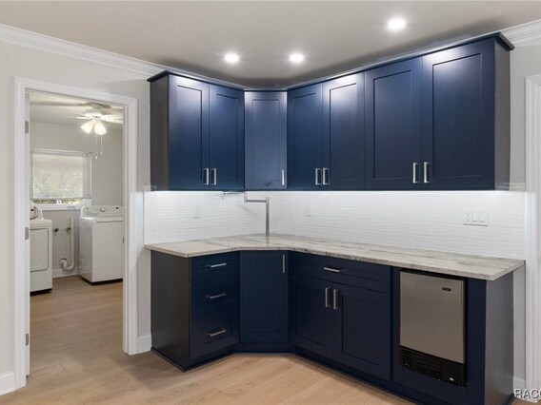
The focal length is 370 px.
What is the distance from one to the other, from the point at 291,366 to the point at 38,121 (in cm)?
543

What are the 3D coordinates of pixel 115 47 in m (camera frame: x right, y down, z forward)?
(-1.18, -1.19, 2.85)

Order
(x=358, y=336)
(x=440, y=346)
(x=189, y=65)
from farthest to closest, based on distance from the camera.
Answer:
(x=189, y=65) → (x=358, y=336) → (x=440, y=346)

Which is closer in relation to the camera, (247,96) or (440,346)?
(440,346)

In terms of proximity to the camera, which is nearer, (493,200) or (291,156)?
(493,200)

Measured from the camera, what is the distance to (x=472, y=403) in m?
2.07

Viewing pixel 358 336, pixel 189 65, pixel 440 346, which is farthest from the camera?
pixel 189 65

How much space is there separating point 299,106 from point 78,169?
4.58 meters

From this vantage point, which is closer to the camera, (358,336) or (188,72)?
(358,336)

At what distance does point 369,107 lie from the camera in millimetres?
2863

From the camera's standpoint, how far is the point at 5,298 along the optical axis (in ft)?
8.52

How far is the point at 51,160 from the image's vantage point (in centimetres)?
605

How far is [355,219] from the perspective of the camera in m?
3.35

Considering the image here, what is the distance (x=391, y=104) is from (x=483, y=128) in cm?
68

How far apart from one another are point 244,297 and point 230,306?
0.13 m

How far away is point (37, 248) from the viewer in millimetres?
5133

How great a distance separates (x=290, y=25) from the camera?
2.43m

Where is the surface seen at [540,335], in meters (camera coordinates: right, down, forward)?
(1.79, 0.88, 2.39)

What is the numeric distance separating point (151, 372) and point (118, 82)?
2.35 m

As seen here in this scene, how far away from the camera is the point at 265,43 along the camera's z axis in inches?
108

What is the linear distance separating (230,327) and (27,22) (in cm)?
264

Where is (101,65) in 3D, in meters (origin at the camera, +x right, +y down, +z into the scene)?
(-1.36, -1.11, 3.00)

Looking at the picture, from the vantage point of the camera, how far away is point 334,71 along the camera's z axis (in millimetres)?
3390
